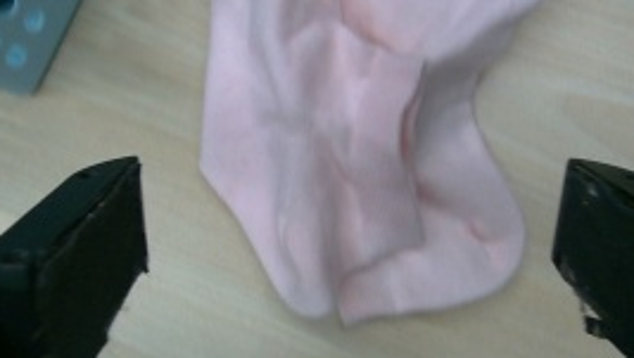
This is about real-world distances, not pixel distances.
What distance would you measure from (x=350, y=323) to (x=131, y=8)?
5.96 inches

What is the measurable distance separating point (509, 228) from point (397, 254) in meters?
0.040

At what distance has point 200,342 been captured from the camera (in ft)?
0.637

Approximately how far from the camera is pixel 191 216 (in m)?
0.197

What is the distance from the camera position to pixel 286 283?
0.630 ft

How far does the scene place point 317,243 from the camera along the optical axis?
191 mm

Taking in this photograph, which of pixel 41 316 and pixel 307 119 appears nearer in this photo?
pixel 41 316

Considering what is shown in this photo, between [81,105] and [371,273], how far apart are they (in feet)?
0.435

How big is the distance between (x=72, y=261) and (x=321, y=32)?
14.9 centimetres

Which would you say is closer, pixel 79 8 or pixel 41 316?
pixel 41 316

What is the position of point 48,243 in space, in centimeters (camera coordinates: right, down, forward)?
(-3.4, 0.8, 6.5)

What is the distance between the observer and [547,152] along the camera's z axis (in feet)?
0.610

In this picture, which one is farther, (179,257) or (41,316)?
(179,257)

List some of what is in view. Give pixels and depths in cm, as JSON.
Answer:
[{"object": "sock", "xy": [369, 93], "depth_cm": 19.0}]

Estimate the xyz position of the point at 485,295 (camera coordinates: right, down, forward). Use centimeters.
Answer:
(5.9, 4.1, 18.4)

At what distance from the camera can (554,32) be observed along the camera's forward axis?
7.42 inches

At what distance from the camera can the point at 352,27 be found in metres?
0.197

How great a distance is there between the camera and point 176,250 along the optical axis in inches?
7.77
